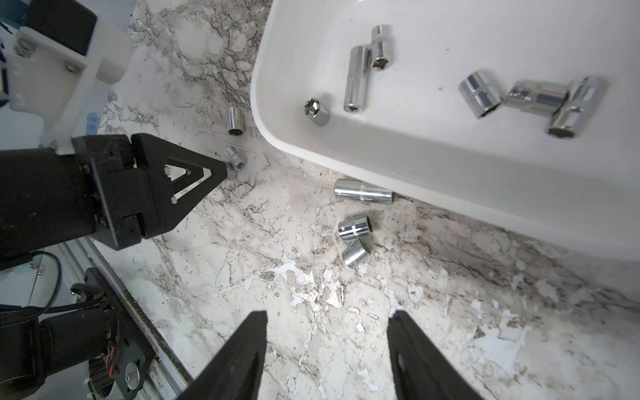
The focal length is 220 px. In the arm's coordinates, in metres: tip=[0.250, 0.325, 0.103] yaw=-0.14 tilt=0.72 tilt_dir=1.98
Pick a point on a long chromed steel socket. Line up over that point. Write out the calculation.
Long chromed steel socket: at (361, 52)
Going straight down, the gripper lands at: (372, 280)
Offset right in the image ≈ 0.000 m
Offset up in the image ≈ 0.175 m
Image right, in the arm's axes = (cos(yaw), sin(yaw)) = (cos(-0.14), sin(-0.14)) = (0.990, -0.140)
Image up, in the arm's axes = (-sin(yaw), cos(yaw)) = (0.140, 0.990)
Move = offset right × image right + offset up × image up = 0.000 × (0.990, -0.140) + 0.175 × (0.140, 0.990) = (0.025, 0.173) m
New position = tip + move = (0.250, 0.325) + (0.025, 0.173) = (0.275, 0.498) m
Length of the move = √(0.025² + 0.173²) = 0.175 m
Lined up to begin with (within 0.02 m)? 0.175 ≥ 0.02, so no
